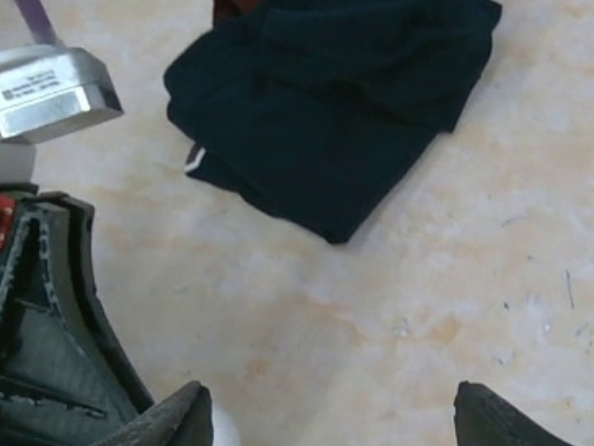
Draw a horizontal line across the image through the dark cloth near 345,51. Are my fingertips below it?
Yes.
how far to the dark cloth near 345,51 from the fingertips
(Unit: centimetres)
28.1 centimetres.
